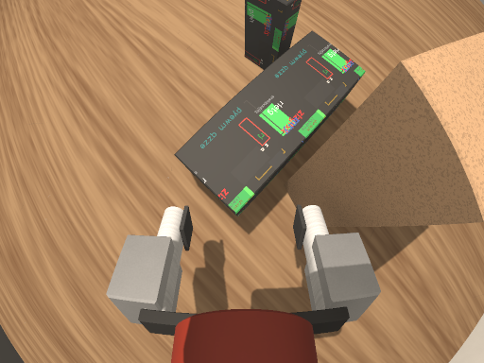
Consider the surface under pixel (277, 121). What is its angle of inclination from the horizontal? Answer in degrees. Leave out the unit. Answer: 0
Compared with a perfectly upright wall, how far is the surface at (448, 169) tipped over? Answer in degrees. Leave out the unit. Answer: 0
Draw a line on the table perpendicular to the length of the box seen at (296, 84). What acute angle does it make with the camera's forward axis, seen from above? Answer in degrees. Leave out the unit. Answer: 47
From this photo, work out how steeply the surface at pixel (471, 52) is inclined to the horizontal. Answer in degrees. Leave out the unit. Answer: 0
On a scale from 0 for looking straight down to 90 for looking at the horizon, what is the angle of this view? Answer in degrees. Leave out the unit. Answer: 10
